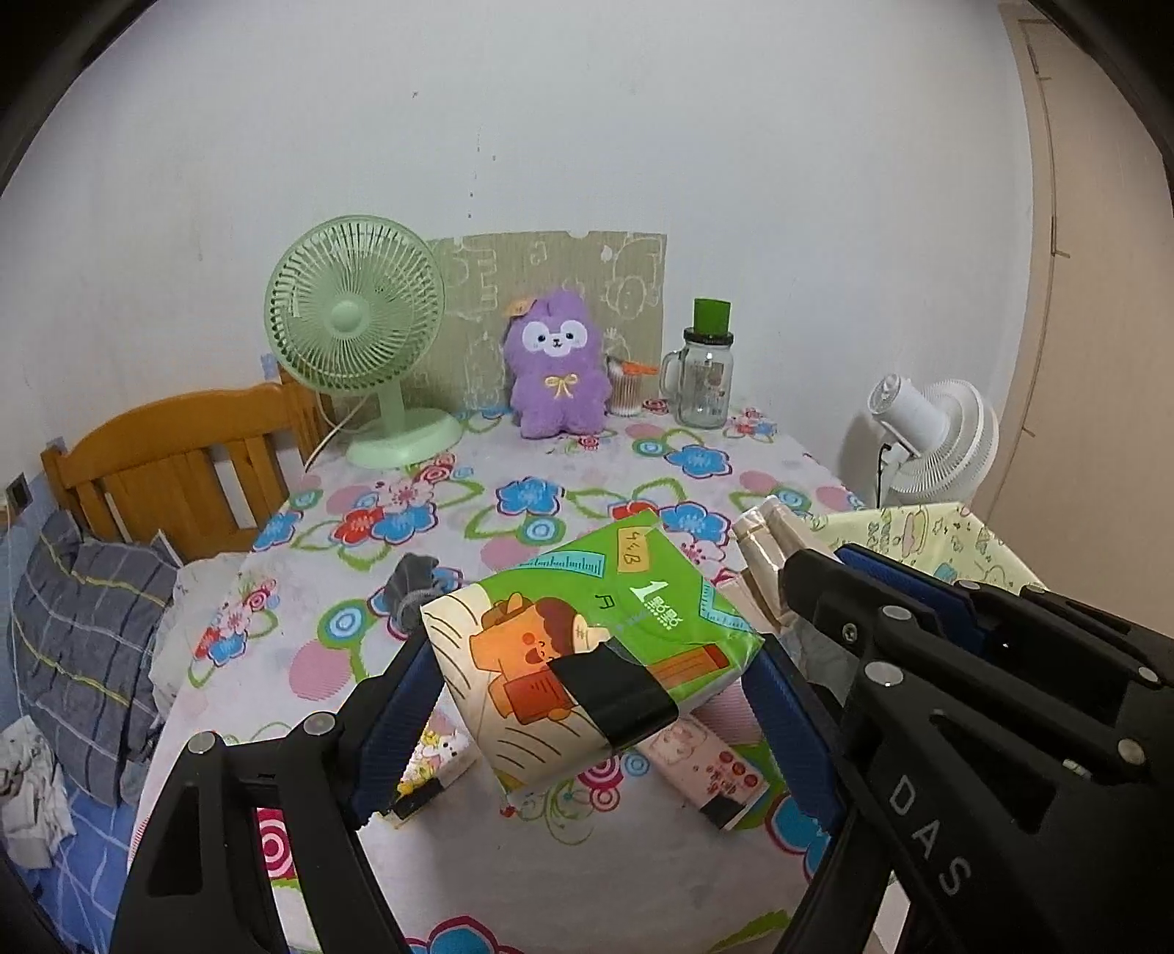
Operator: Which of the two, the green pack located at 572,654 or the purple plush toy located at 552,349, is wider in reality?
Robot: the purple plush toy
Operator: Quick one: in the image, is the purple plush toy located at 552,349 down or up from the green pack located at 572,654?
Robot: up
Operator: How does the green pack located at 572,654 compare with the green desk fan located at 356,293 in distance from the camera? Answer farther or closer.
Robot: closer
Operator: Direction check: does moving the green pack located at 572,654 to the green desk fan located at 356,293 mean going left or right in the image?
Robot: left
Operator: The purple plush toy located at 552,349 stays put; if you carried the green desk fan located at 356,293 there, would you move it right or left across the image?
Robot: right
Operator: To head to the green desk fan located at 356,293, should the green pack located at 572,654 move down or up in the image?
Robot: up
Operator: Imagine the robot picked up the green desk fan located at 356,293 and placed it at the purple plush toy located at 552,349. Would it have moved the object closer to the camera or farther from the camera?
Robot: farther
